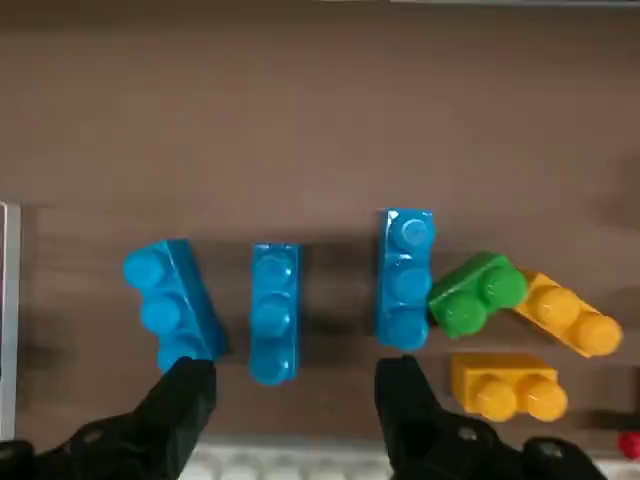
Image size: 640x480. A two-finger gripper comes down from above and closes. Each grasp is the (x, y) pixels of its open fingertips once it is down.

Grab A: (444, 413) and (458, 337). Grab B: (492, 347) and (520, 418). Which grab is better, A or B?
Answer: B

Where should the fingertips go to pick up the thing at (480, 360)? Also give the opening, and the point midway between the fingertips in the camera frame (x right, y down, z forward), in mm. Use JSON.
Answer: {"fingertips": [[501, 341], [505, 423]], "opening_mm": 61, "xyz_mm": [131, 101, 279]}

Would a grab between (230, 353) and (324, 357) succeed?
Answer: Yes

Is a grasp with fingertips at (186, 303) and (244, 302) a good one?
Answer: No

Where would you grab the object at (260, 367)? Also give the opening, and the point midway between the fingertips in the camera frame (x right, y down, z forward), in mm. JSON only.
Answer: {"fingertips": [[243, 306], [313, 306]], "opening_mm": 52, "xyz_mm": [-32, 46, 283]}

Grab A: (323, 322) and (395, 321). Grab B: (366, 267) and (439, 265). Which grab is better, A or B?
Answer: B

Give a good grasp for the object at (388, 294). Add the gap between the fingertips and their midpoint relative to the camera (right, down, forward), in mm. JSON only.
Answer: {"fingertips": [[366, 274], [438, 278]], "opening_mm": 52, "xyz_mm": [57, 23, 278]}

